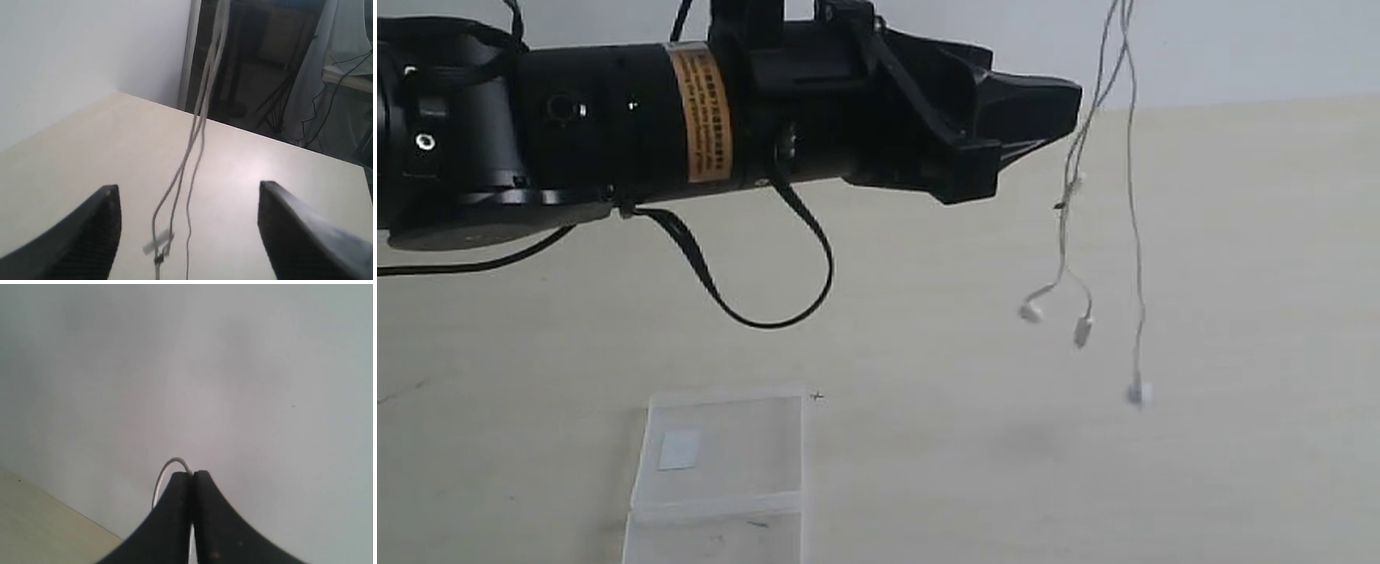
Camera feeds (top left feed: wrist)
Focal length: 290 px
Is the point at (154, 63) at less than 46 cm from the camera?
nope

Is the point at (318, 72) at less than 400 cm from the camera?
yep

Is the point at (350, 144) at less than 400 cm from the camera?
yep

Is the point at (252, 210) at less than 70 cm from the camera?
yep

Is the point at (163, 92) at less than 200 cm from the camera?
yep

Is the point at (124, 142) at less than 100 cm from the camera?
yep

